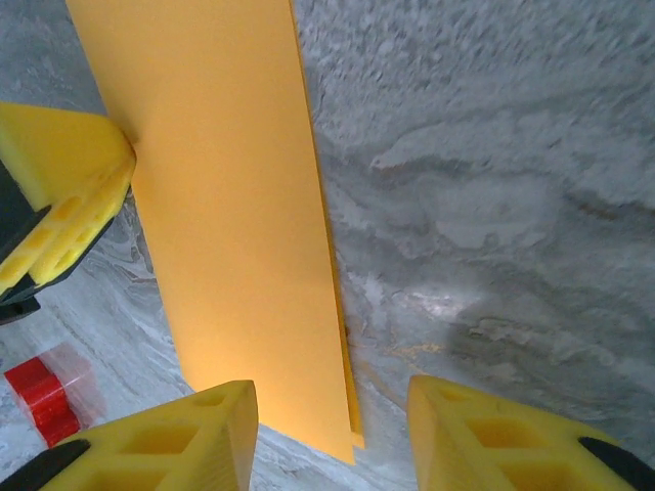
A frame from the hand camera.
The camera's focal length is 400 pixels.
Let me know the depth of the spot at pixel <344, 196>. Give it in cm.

That's 9.9cm.

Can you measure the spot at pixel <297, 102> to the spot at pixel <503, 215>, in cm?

About 5.4cm.

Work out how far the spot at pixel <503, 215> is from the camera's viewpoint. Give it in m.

0.078m from the camera.

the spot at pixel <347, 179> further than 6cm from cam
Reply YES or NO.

YES

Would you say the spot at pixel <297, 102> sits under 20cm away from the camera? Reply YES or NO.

YES

